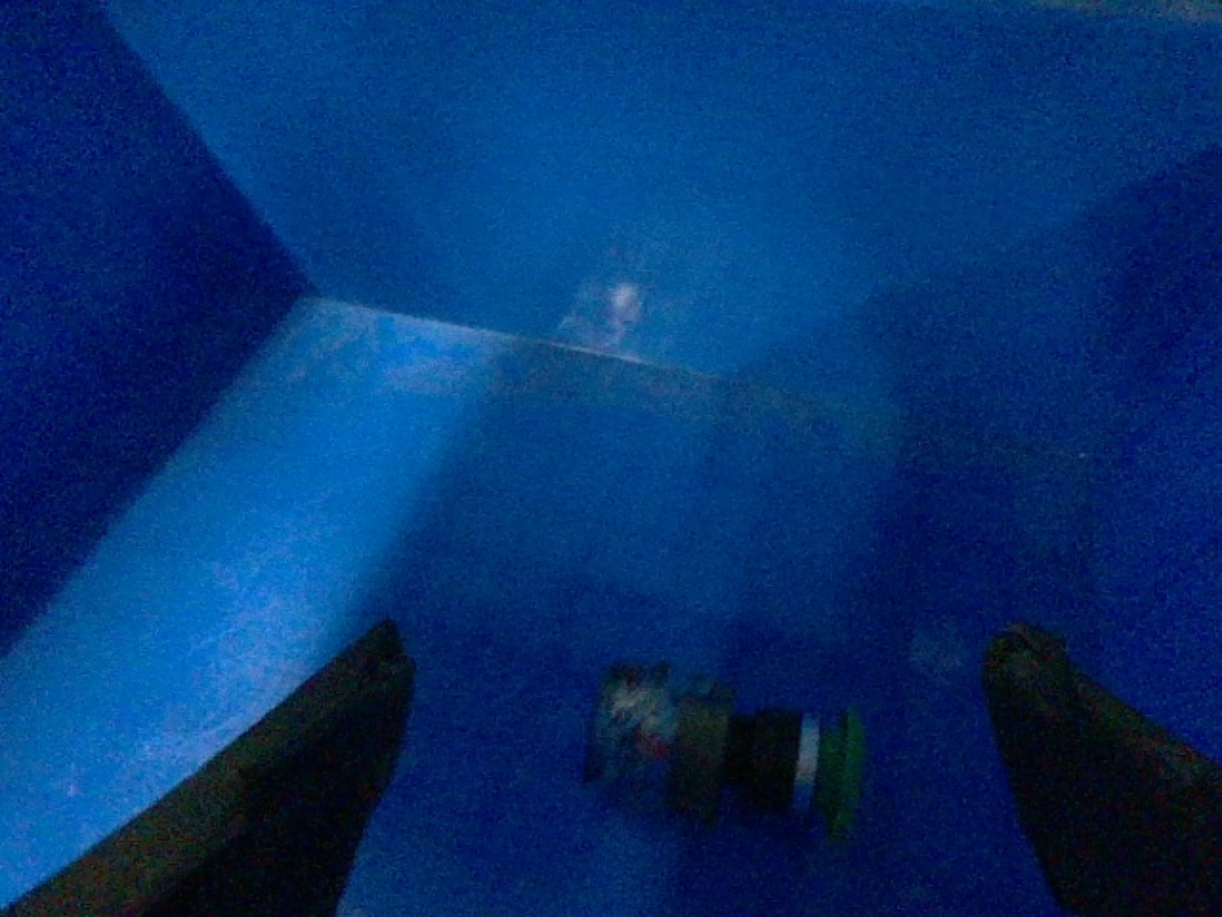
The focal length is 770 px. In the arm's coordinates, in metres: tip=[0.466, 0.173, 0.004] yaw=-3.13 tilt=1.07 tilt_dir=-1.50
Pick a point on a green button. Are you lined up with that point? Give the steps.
Green button: at (736, 749)
Spot straight below the gripper: (709, 796)
Gap right in the image ≈ 0.009 m
Gap up in the image ≈ 0.014 m
Image right, in the arm's axes = (cos(yaw), sin(yaw)) = (cos(-3.13), sin(-3.13)) = (-1.000, -0.012)
Image up, in the arm's axes = (-sin(yaw), cos(yaw)) = (0.012, -1.000)
Move = gap right · image right + gap up · image up = 0.009 · (-1.000, -0.012) + 0.014 · (0.012, -1.000) = (-0.009, -0.014) m
New position = tip + move = (0.466, 0.173) + (-0.009, -0.014) = (0.457, 0.159) m
Distance to move = √((-0.009)² + (-0.014)²) = 0.017 m
Lined up (within 0.02 m)? 0.017 < 0.02, so yes
